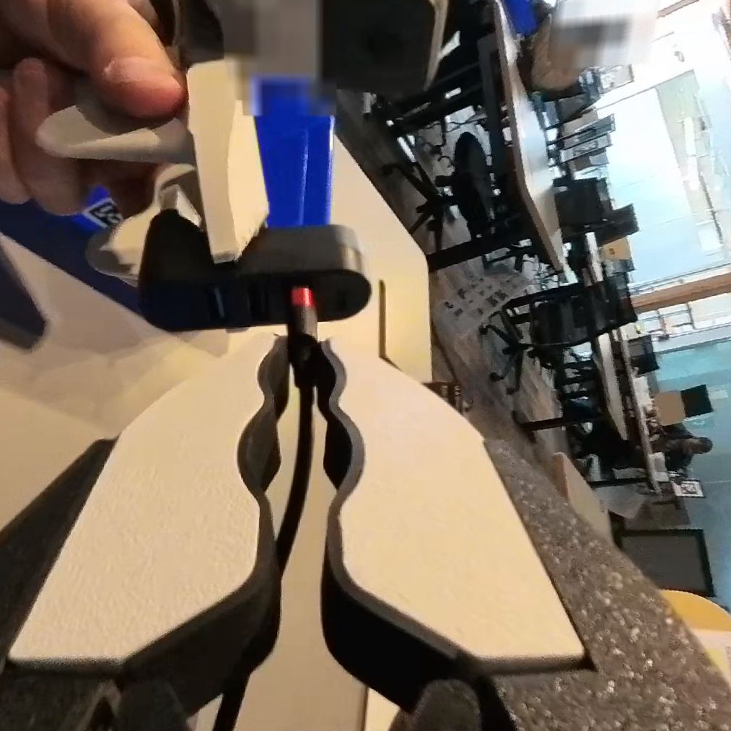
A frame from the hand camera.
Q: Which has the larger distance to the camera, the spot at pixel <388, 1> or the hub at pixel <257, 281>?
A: The spot at pixel <388, 1>.
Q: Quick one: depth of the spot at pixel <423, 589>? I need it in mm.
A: Approximately 71 mm.
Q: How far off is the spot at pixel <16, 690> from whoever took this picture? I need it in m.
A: Approximately 0.057 m.
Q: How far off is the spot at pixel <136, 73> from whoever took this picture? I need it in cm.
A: Approximately 15.1 cm.
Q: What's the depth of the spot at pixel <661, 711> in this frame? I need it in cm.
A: Approximately 6.1 cm.
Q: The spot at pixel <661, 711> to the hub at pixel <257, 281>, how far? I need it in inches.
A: Approximately 4.6 in.
